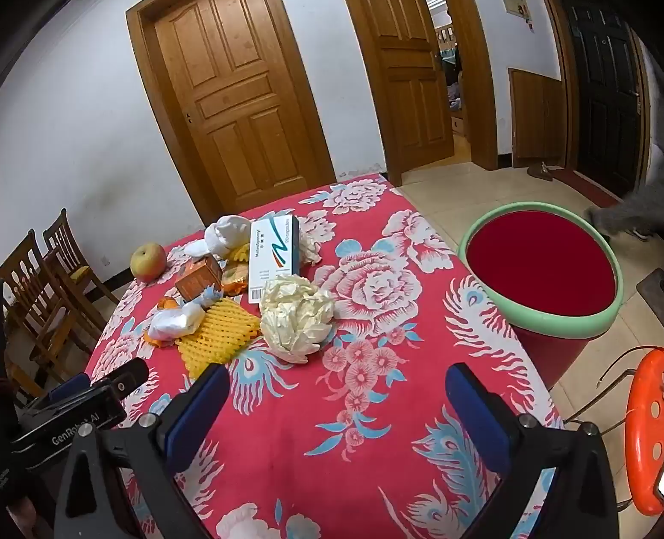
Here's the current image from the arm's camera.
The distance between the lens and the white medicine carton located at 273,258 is 0.25 m.
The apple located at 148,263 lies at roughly 0.37 m from the camera.
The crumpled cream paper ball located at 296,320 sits 0.20 m from the camera.
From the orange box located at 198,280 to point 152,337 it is 0.09 m.
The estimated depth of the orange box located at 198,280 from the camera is 0.27 m.
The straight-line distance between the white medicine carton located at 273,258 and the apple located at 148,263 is 0.28 m.
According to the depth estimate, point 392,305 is 0.22 m from the camera.
